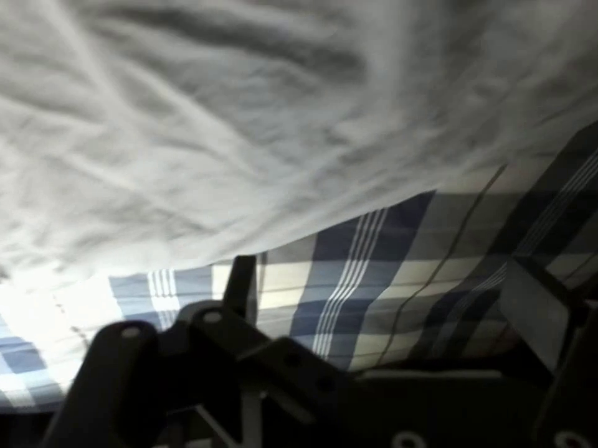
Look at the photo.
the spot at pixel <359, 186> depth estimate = 33.3 centimeters
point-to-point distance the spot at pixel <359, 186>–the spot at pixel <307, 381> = 25.8 centimeters
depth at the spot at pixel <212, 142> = 27.9 centimeters
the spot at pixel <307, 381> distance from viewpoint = 8.6 centimeters
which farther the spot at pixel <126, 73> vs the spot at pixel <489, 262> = The spot at pixel <489, 262>
